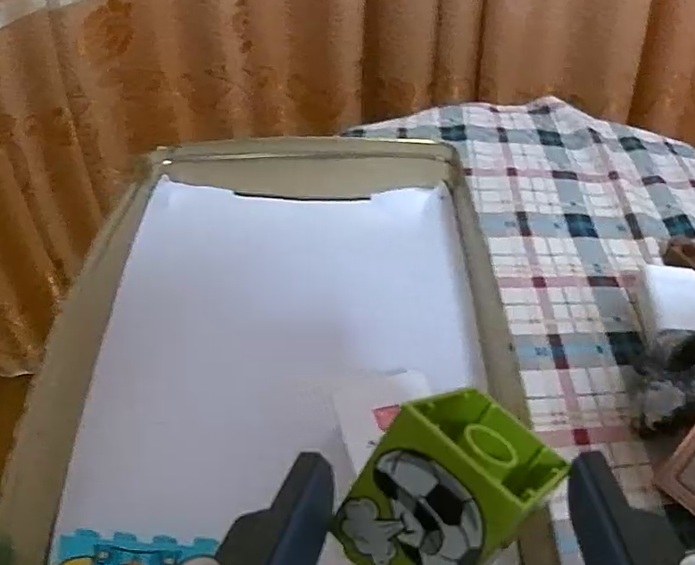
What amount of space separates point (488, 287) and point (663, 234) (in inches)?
7.09

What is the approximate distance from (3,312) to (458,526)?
104.5 cm

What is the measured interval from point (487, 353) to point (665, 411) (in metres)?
0.087

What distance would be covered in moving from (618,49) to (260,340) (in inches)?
20.06

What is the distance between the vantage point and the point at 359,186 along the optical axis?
0.349 meters

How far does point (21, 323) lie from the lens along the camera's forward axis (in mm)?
915

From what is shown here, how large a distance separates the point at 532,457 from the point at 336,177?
26.4 centimetres

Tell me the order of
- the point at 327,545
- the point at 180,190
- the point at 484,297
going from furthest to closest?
the point at 180,190, the point at 484,297, the point at 327,545

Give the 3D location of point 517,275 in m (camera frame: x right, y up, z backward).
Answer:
(0.101, 0.005, -0.314)

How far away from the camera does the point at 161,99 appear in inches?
27.21

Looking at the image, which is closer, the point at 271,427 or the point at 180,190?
the point at 271,427

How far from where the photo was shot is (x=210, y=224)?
32.6cm

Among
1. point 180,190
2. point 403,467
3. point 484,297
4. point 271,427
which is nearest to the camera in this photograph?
point 403,467

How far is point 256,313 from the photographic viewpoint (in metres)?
0.281

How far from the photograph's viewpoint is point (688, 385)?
214 mm

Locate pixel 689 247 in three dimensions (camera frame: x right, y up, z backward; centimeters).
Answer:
(22.1, 2.7, -30.6)

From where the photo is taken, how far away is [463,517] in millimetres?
90

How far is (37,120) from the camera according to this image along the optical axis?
0.654 meters

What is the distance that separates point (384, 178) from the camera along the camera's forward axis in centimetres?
34.5

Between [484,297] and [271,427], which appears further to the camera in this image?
[484,297]

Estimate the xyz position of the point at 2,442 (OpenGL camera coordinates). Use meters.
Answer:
(-0.713, -0.294, -0.908)

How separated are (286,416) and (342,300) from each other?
0.076m
